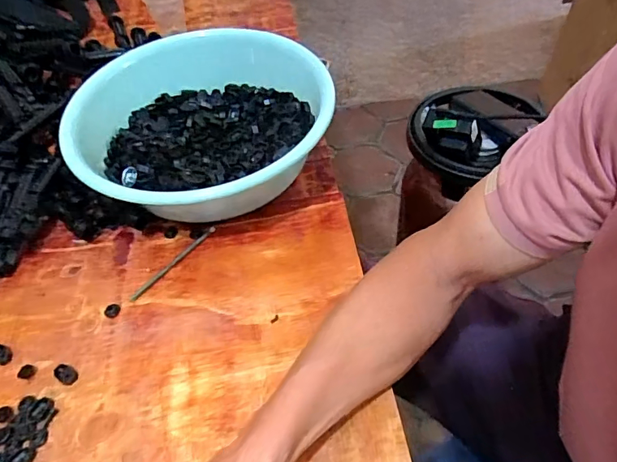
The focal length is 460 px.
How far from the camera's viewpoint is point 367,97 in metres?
1.71

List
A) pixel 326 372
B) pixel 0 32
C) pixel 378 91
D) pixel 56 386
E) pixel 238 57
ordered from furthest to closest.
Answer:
1. pixel 378 91
2. pixel 0 32
3. pixel 238 57
4. pixel 56 386
5. pixel 326 372

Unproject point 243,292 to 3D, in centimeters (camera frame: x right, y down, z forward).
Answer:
(-6.7, 6.3, 47.8)

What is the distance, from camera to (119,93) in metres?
0.60

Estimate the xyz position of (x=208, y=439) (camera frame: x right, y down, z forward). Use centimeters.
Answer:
(-8.4, 17.5, 39.1)

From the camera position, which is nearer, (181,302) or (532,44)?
(181,302)

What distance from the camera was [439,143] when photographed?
0.65m

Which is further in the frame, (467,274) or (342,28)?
(342,28)

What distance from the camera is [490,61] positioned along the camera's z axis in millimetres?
1813

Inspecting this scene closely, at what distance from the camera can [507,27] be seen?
1847 mm

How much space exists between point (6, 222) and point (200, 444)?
338mm

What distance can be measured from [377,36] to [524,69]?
0.63 meters

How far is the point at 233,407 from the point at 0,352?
23.7 centimetres

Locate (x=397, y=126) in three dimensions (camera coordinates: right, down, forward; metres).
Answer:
(0.306, -0.361, 1.566)

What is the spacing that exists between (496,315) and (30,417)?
0.49 m

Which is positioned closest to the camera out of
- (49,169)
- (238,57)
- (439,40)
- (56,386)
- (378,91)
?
(56,386)

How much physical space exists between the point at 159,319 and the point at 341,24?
1883mm

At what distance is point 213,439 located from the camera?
1.282 feet

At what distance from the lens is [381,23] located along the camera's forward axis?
6.833 feet

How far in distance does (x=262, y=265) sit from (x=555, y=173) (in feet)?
0.99

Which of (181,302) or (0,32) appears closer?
(181,302)

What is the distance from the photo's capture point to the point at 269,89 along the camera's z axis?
62.7 centimetres

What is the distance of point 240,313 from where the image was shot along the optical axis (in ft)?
1.52
